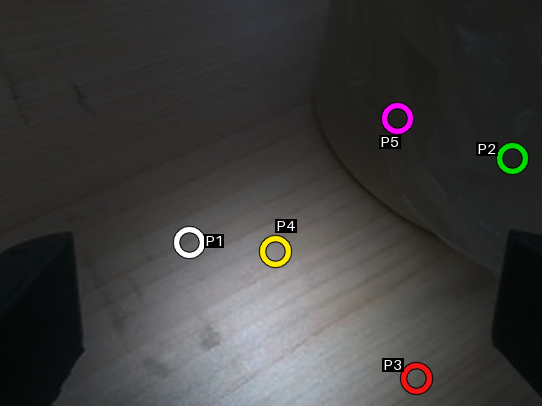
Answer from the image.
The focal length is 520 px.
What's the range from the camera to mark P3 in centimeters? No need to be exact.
15 cm

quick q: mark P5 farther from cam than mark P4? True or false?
False

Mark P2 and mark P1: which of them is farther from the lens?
Mark P1

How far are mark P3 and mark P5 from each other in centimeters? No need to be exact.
7 cm

